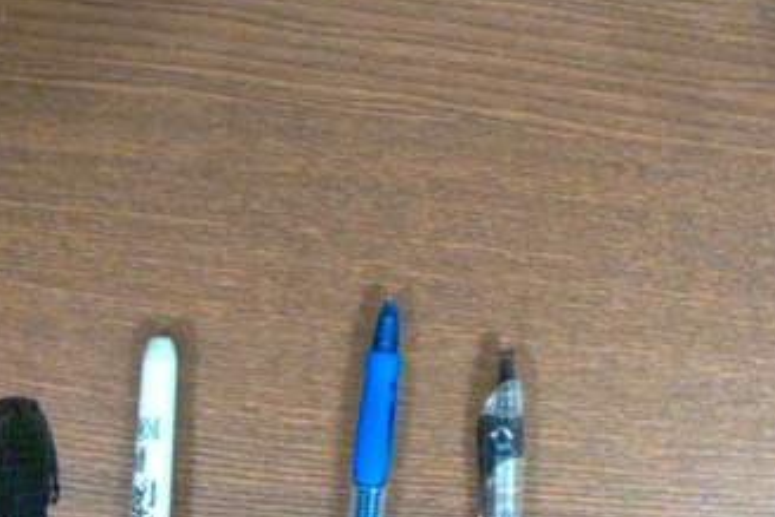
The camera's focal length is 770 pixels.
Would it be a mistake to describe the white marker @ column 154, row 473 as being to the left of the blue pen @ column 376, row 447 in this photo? no
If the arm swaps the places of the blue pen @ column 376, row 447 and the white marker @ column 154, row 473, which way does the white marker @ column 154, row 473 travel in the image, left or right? right
